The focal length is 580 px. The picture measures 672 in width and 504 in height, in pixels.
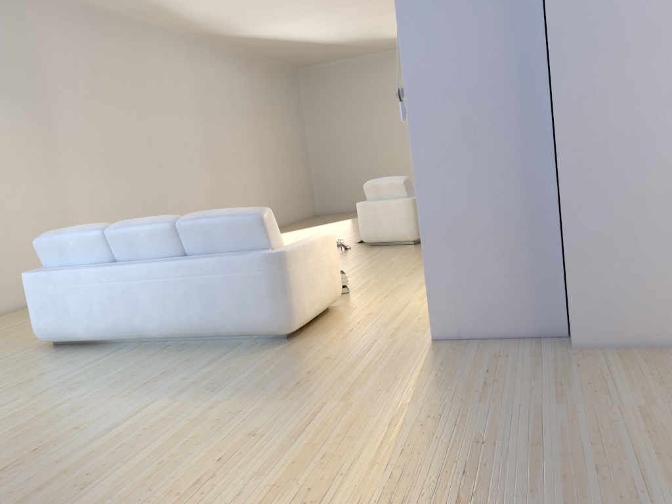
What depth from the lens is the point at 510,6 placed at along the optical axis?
9.32ft

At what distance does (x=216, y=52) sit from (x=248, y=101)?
126 cm

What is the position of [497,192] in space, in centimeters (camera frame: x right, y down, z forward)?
(84, -31, 301)

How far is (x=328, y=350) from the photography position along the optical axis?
332 centimetres

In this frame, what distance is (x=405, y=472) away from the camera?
74.6 inches

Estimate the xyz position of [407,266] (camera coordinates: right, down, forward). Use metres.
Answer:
(0.70, 0.14, 5.69)

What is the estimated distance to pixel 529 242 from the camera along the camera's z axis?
3.00 m

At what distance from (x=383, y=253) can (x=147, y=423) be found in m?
4.45

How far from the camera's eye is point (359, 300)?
449cm

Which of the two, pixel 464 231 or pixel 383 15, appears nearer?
pixel 464 231

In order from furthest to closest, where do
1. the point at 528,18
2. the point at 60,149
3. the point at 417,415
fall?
the point at 60,149 > the point at 528,18 > the point at 417,415

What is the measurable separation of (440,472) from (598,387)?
34.9 inches

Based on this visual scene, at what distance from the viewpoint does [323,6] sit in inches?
360

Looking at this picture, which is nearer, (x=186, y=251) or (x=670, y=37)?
(x=670, y=37)

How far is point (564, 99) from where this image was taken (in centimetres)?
266

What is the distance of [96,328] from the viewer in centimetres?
402

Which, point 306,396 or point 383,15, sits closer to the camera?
point 306,396

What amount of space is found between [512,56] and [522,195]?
69cm

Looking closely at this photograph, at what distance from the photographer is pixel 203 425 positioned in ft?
8.16

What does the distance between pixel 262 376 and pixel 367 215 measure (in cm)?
459

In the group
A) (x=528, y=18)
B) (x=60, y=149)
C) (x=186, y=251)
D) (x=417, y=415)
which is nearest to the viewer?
(x=417, y=415)

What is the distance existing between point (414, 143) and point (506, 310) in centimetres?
102

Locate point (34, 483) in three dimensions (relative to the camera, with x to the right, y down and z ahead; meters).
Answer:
(-1.11, 0.86, 2.15)
